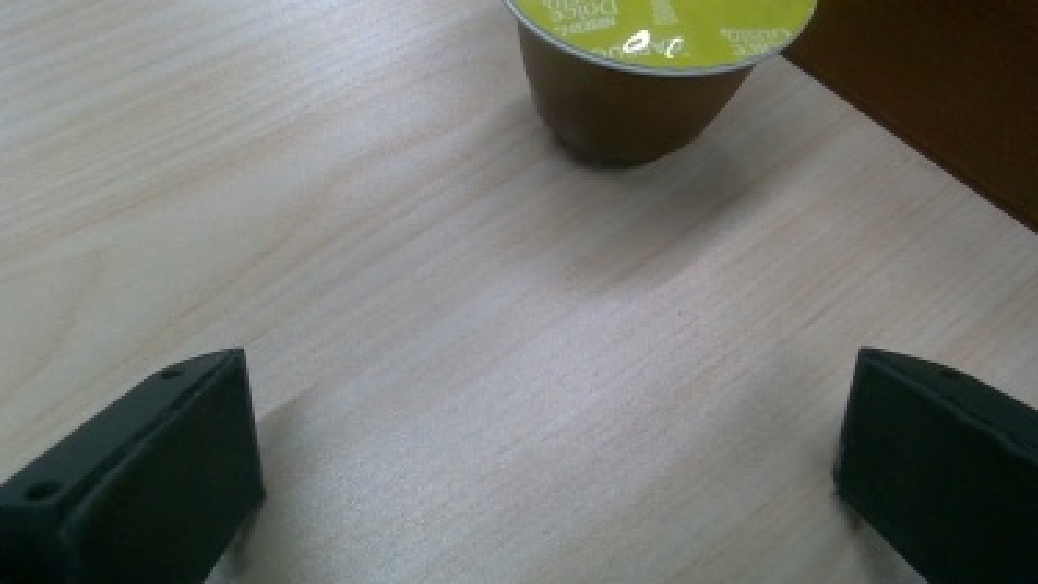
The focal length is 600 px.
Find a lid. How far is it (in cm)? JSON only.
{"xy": [665, 37], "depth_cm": 9.2}
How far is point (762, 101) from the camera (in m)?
0.139
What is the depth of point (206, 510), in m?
0.074
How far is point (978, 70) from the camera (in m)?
0.115
